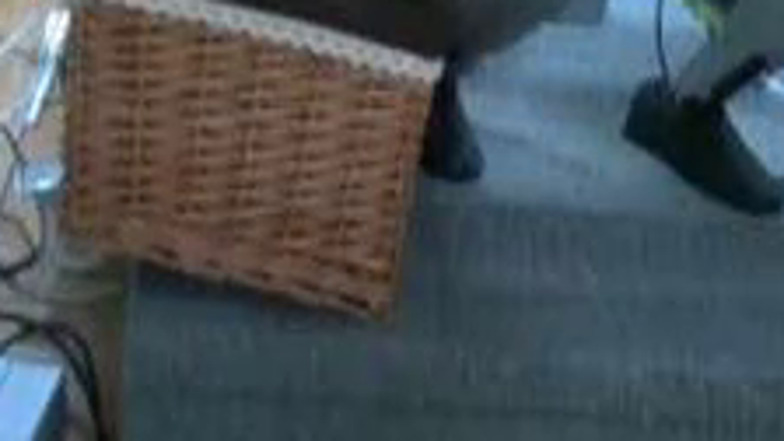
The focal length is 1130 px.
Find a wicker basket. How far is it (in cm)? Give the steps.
Position in the image: (243, 145)
Opposite edges: (68, 106), (412, 188)
Size in pixels = √((412 − 68)² + (188 − 106)²) = 354 px
True size ≈ 29.1 cm
Depth = focal length × true size ÷ size in pixels = 1130 × 29.1 ÷ 354 = 92.9 cm
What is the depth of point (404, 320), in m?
0.997
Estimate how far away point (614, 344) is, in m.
0.999
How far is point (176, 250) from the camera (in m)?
0.977
